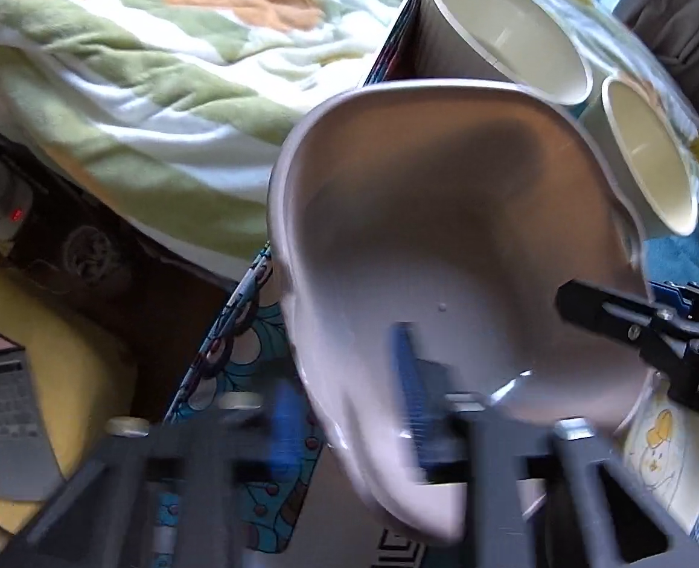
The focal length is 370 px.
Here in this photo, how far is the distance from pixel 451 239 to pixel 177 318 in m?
0.696

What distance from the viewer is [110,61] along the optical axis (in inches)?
10.25

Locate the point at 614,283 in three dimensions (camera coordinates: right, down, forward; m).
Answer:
(0.121, 0.003, 0.140)

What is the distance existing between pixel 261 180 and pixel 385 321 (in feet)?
0.804

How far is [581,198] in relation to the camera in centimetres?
14.6

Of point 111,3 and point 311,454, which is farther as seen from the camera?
point 111,3

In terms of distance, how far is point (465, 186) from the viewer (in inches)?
6.38

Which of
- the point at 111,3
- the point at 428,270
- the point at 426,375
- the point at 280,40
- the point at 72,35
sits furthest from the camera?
the point at 280,40

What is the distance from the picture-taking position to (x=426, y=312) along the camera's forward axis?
0.540 feet

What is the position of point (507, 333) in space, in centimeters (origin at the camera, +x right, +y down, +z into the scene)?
(7.7, 2.6, 17.0)

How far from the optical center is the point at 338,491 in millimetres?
138

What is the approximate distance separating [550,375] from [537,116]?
4.69 inches

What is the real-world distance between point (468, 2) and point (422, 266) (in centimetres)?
17.4

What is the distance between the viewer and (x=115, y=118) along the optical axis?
0.928 ft

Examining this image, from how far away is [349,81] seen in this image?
1.230 feet

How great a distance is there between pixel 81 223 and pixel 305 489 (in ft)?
2.750

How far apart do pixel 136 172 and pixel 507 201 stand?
0.323 m

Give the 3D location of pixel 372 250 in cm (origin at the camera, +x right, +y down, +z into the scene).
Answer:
(1.0, -1.5, 16.0)

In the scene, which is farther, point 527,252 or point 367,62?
point 367,62

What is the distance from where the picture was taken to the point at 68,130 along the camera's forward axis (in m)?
0.262

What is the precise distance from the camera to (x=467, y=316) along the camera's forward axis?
0.169 meters

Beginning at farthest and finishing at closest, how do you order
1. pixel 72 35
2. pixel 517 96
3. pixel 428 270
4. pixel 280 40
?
pixel 280 40
pixel 72 35
pixel 428 270
pixel 517 96

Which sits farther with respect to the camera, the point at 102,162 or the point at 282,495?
the point at 102,162
